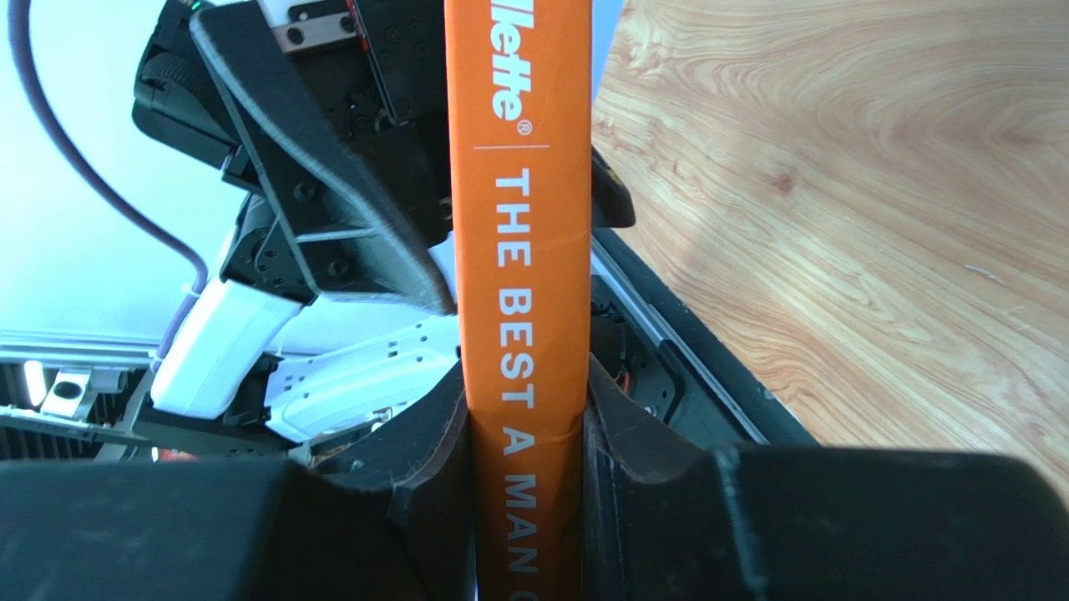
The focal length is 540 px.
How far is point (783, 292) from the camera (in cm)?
33.5
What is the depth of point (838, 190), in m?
0.30
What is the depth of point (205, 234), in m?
0.67
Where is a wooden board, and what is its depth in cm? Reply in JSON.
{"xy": [833, 132], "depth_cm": 31.0}
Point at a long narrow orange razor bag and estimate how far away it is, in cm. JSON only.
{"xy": [518, 40], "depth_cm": 8.9}
